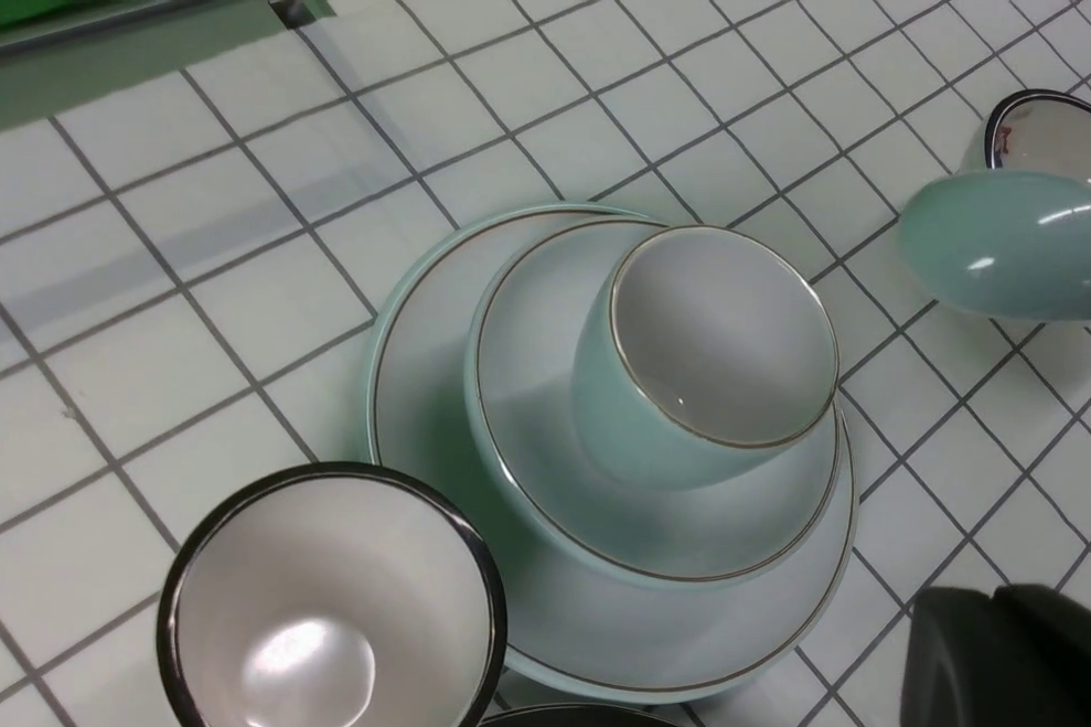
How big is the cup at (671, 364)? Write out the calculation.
Real size ≈ 8.0 cm
Edge pixels: (573, 408), (819, 300)
Size in the image = sqrt((819 - 573)^2 + (408 - 300)^2) = 269 px
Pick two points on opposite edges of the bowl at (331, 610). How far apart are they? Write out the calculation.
Real size ≈ 7.5 cm
Edge pixels: (158, 624), (505, 631)
Size in the image = sqrt((505 - 158)^2 + (631 - 624)^2) = 347 px
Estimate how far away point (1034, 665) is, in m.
0.097
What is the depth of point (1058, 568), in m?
0.408
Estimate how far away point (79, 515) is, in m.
0.283
